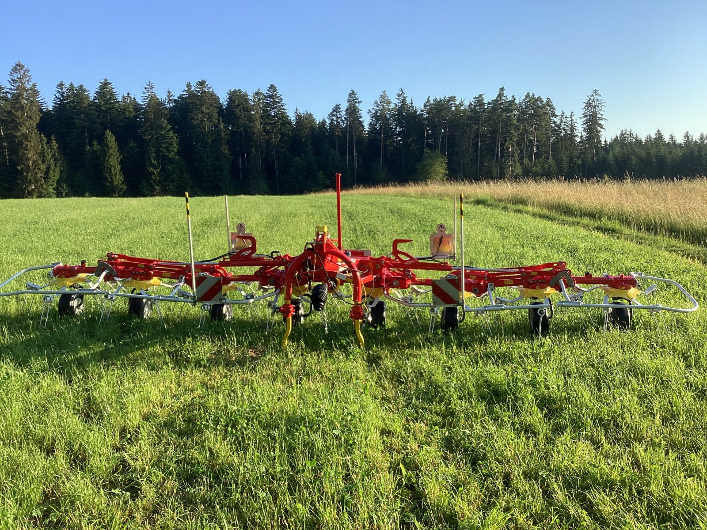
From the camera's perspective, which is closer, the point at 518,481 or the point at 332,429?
the point at 518,481

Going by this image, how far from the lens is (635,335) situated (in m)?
4.86

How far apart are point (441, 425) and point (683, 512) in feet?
5.02

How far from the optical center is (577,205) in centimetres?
1806

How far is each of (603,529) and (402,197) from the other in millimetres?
36017

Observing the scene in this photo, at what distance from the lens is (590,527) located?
92.7 inches

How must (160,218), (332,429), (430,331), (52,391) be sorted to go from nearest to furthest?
(332,429), (52,391), (430,331), (160,218)

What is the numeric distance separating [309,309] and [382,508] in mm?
2909

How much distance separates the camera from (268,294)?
5.23 meters

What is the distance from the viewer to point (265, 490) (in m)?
2.68

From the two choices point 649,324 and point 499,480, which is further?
point 649,324

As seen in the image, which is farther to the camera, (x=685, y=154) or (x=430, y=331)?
(x=685, y=154)

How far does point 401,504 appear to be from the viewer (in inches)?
101

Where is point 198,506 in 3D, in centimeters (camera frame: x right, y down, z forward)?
(-95, 148, 258)

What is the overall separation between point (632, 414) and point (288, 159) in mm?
79860

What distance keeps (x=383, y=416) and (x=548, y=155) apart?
83.3m

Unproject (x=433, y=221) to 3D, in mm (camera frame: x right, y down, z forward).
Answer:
(3308, -1824, 17469)

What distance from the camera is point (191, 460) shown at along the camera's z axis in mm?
2977

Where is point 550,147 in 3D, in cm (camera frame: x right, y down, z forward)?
(3569, -2122, 7619)

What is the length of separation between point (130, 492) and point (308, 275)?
9.47 feet

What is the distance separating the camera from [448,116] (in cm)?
7800

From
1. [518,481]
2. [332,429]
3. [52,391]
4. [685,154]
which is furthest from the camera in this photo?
[685,154]

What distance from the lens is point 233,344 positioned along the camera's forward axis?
5059 millimetres
